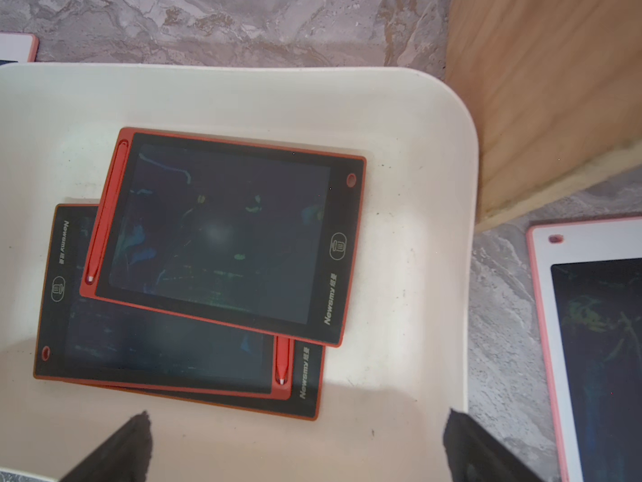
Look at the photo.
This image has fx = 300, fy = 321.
Would the pink-framed tablet near (631,280) be close enough for the gripper if its fingertips can move just 40 centimeters? True or false? -> true
To reach the stylus near (107,202), which way would the pink-framed tablet near (631,280) need to slide across the image, right or left? -> left
Imagine someone sliding the off-white rounded plastic storage box near (351,472) over to the stylus near (107,202). Right or left, in the image? -> left
which way does the stylus near (107,202) move in the image to get to the off-white rounded plastic storage box near (351,472), up or down? -> down
